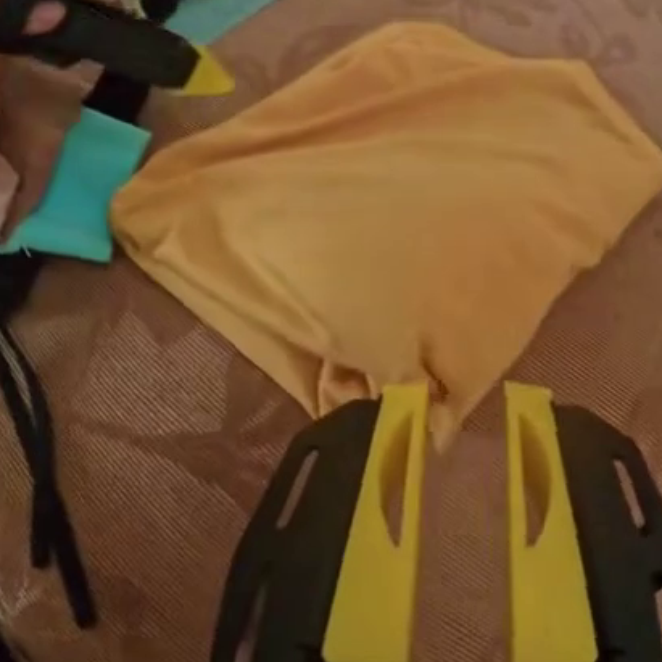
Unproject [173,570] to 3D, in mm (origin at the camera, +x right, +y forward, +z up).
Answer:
(-106, 255, -144)

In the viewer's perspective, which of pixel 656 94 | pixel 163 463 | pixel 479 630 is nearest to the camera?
pixel 479 630

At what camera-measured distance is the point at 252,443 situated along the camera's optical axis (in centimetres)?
28.3

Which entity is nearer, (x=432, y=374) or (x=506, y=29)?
(x=432, y=374)

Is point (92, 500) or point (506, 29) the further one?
point (506, 29)

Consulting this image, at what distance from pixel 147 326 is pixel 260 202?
121mm

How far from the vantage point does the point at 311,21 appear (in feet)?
1.51

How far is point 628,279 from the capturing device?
293 millimetres

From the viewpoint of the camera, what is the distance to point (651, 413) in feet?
0.82

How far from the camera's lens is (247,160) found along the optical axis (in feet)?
1.16

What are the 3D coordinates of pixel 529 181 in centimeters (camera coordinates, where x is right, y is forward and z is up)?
(15.1, 32.8, 12.4)

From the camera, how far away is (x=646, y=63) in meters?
0.40

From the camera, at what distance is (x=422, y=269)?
0.30 meters

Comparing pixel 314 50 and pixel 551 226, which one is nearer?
pixel 551 226

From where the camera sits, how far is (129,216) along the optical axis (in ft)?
1.09

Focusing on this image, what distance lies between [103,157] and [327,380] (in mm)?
248

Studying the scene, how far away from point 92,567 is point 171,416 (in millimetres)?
115

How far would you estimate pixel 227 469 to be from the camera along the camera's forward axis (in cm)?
27.8

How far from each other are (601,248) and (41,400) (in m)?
0.44

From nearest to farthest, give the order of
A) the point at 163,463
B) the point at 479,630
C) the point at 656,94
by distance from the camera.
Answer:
the point at 479,630, the point at 163,463, the point at 656,94

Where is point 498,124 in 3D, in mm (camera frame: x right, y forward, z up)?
(136, 356, 184)

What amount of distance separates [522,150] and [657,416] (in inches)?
9.48

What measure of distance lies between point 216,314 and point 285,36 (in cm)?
33.8
